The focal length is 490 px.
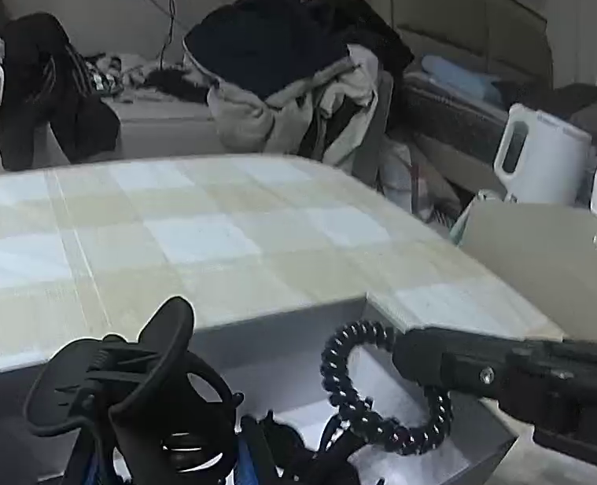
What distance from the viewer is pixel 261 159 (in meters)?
0.608

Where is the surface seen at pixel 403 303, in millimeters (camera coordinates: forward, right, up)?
(361, 81, -43)

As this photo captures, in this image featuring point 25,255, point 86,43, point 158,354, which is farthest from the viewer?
point 86,43

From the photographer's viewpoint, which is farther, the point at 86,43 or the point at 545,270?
the point at 86,43

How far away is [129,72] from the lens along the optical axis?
127.4 cm

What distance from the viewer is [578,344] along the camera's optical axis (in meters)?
0.172

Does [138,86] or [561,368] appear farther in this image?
[138,86]

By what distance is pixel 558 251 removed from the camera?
1.361 feet

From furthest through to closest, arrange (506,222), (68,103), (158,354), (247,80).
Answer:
1. (247,80)
2. (68,103)
3. (506,222)
4. (158,354)

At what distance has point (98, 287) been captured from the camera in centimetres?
29.8

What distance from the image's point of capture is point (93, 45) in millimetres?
1401

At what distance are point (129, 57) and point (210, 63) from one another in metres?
0.275

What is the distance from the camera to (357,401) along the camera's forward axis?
0.467 ft

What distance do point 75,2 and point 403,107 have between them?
141.2 centimetres

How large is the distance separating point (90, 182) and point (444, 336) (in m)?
0.405

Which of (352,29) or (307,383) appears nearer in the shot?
(307,383)

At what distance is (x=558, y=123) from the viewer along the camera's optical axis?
855mm

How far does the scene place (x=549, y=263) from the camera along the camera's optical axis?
1.337 feet

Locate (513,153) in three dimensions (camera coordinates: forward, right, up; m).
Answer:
(0.958, 0.467, 0.200)

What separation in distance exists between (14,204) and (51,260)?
4.65 inches

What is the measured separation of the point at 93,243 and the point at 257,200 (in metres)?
0.181

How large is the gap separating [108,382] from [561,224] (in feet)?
1.775

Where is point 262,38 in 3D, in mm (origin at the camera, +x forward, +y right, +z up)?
(1291, -72, 578)
